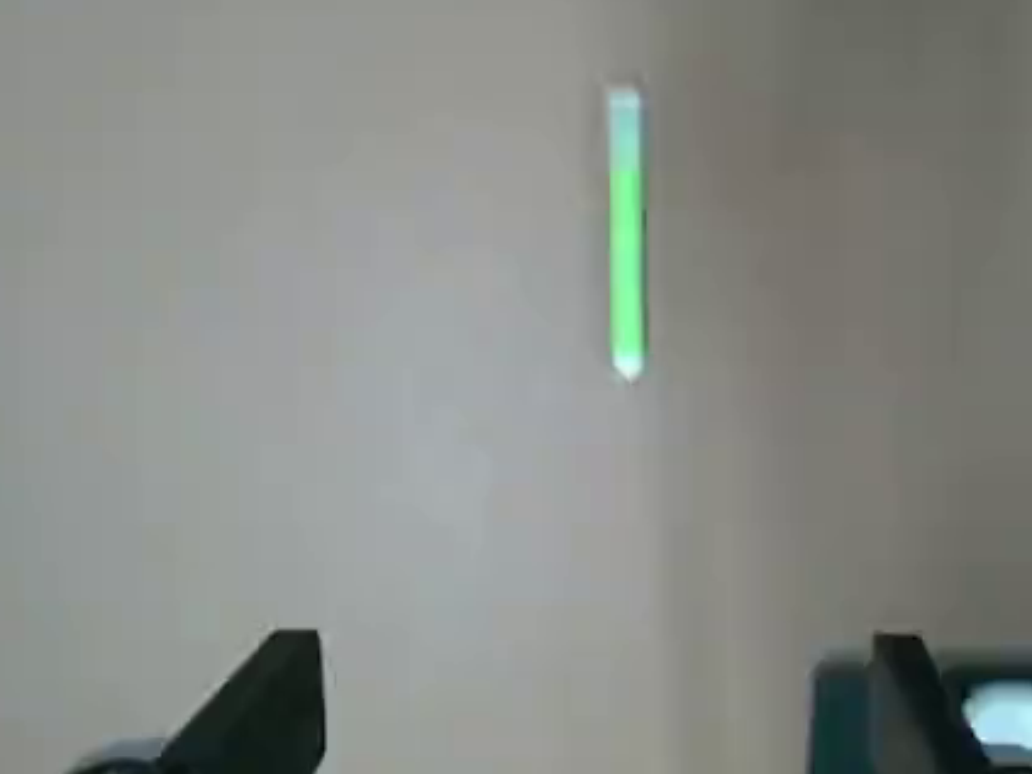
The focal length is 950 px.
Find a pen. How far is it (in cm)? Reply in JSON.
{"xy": [625, 233], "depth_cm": 44.4}
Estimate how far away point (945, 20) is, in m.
0.431
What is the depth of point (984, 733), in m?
0.498
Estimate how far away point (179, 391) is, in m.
0.459
